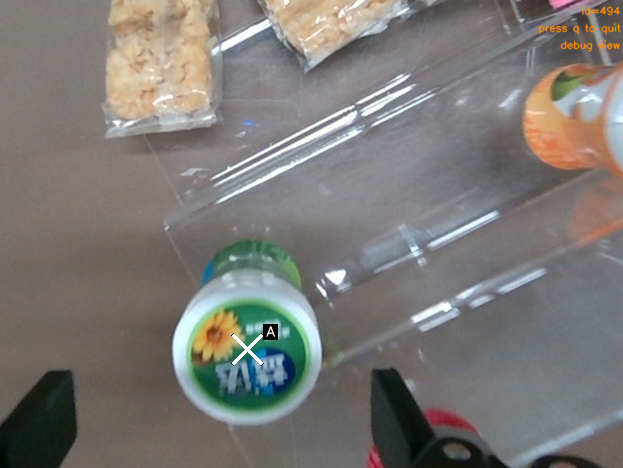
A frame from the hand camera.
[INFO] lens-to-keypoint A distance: 0.183m
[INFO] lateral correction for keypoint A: 0.005m to the right
